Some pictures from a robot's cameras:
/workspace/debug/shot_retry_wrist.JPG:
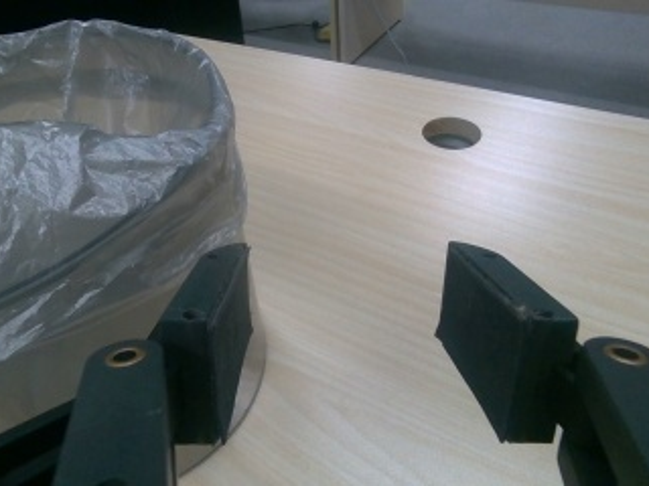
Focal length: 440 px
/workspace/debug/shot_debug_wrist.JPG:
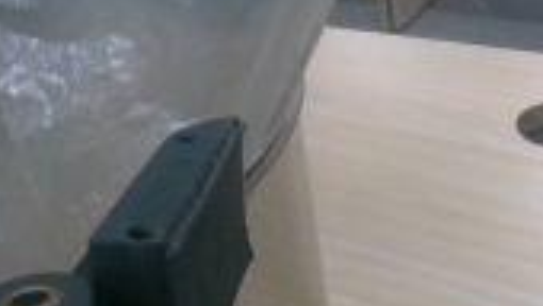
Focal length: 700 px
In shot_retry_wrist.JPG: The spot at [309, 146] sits 0.389 m from the camera.
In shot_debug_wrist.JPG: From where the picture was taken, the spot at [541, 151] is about 0.390 m away.
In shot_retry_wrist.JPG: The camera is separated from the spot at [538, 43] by 1.882 m.
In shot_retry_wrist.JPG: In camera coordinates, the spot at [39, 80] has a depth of 0.192 m.
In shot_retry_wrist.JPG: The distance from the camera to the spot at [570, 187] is 0.335 m.
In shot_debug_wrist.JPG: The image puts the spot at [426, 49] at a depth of 0.515 m.
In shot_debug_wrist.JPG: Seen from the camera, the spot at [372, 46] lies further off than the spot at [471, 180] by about 0.152 m.
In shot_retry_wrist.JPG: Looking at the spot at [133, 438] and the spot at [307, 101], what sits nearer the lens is the spot at [133, 438].
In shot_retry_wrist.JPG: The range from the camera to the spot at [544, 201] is 0.326 m.
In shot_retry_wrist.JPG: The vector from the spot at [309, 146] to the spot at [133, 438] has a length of 0.361 m.
